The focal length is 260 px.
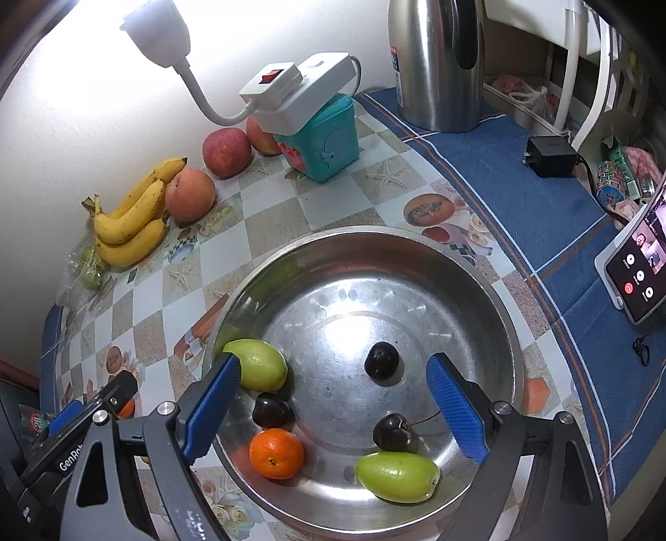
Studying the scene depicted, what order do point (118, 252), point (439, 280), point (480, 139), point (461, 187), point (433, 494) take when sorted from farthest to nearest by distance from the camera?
point (118, 252) → point (480, 139) → point (461, 187) → point (439, 280) → point (433, 494)

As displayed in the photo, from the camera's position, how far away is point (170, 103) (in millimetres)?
268

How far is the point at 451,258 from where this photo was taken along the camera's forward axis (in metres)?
0.172

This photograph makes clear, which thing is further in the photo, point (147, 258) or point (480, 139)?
point (147, 258)

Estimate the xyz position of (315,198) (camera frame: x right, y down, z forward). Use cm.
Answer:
(-1.8, -9.8, 27.2)

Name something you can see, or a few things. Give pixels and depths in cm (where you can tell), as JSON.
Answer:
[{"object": "teal box", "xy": [329, 137], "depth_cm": 23.3}, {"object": "phone", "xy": [637, 271]}, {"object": "steel kettle", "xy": [437, 63]}, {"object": "steel bowl", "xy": [375, 233], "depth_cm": 19.6}]

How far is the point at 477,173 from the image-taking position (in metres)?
0.238

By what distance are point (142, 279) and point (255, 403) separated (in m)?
0.263

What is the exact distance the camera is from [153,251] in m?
0.320

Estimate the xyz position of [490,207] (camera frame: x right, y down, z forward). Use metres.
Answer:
(0.164, -0.081, 0.217)

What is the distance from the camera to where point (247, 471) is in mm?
149

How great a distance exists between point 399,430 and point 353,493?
0.223ft

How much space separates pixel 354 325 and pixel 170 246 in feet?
0.914

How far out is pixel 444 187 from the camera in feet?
0.776

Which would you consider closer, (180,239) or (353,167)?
(353,167)

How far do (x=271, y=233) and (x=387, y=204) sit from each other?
12.5 centimetres

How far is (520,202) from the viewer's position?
0.211 metres

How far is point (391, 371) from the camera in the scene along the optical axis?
6.69 inches
